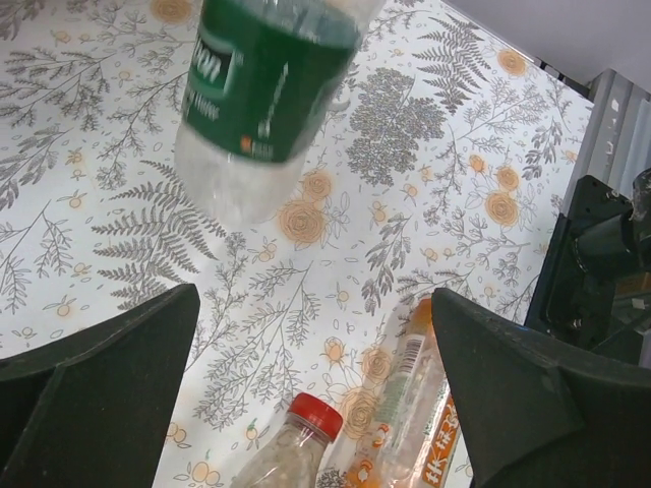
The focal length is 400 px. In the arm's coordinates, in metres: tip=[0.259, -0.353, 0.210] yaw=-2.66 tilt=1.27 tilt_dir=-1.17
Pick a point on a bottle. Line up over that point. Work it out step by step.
Bottle: pixel (270, 61)
Going straight down, the gripper lands at: (258, 355)
Offset right in the picture: about -0.024 m, after correcting for the viewing angle (in raw pixels, the point is right of the landing spot)
Offset up in the picture: about 0.081 m
Picture right, in the arm's axes = (cos(yaw), sin(yaw)) = (cos(-2.66), sin(-2.66)) = (-0.886, -0.463)
Picture up, in the arm's axes = (-sin(yaw), cos(yaw)) = (0.463, -0.886)
Move = offset right * picture right + offset up * picture up = -0.024 * (-0.886, -0.463) + 0.081 * (0.463, -0.886) = (0.059, -0.061) m
New position = tip + move = (0.259, -0.353) + (0.059, -0.061) = (0.318, -0.414) m
Distance to move = sqrt(0.059^2 + (-0.061)^2) = 0.085 m
Lined up before the move (within 0.02 m)? 0.085 >= 0.02, so no
